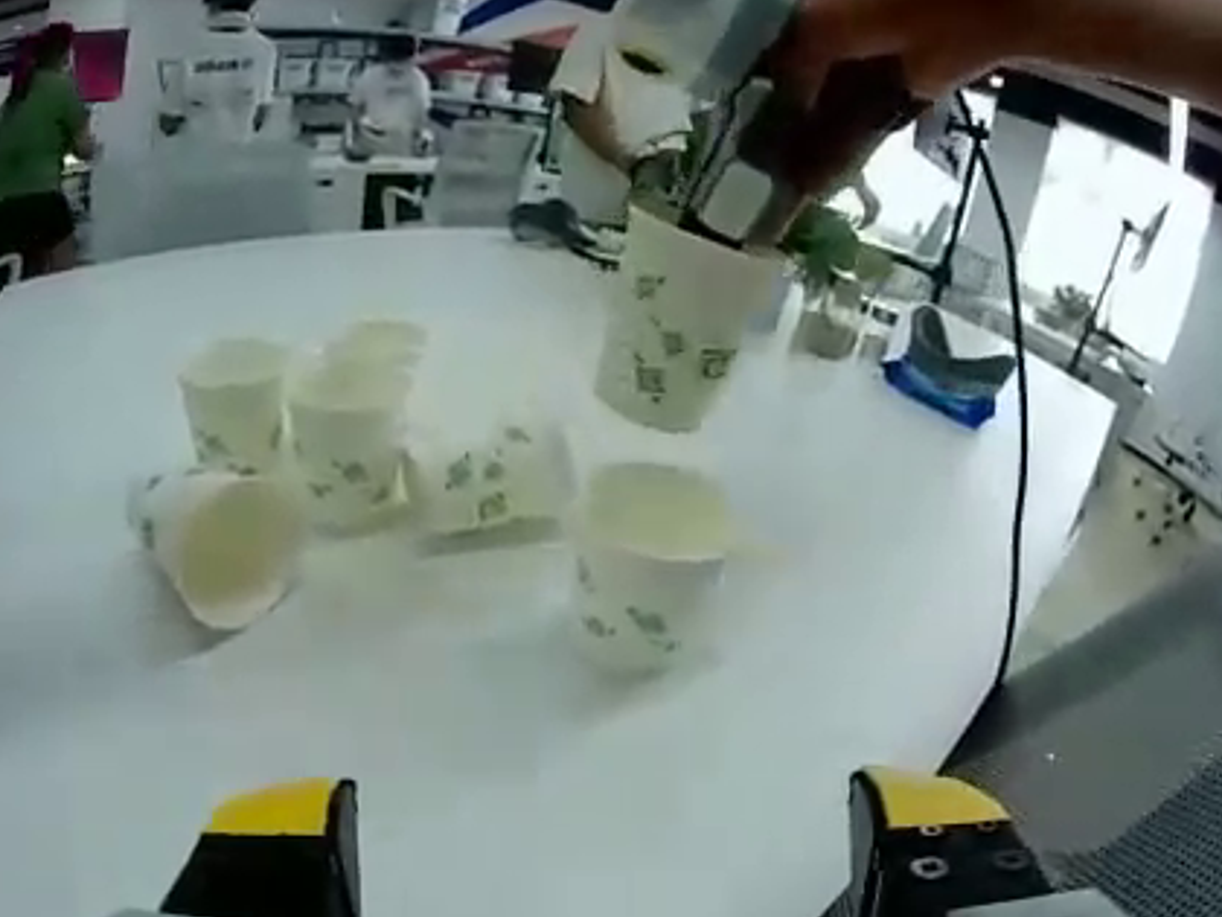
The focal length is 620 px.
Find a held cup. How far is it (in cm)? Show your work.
Pixel: (670, 327)
Edges: (613, 305), (738, 354)
Span in pixels = √((738 - 613)² + (354 - 305)²) = 134 px
Actual span ≈ 5.7 cm
Distance from the camera = focal length × actual span / span in pixels = 620 × 5.7 / 134 = 26.4 cm
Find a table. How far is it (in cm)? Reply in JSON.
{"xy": [91, 700], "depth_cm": 19.4}
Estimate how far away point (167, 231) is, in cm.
81.5
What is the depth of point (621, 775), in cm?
23.7
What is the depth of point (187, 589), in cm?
22.6
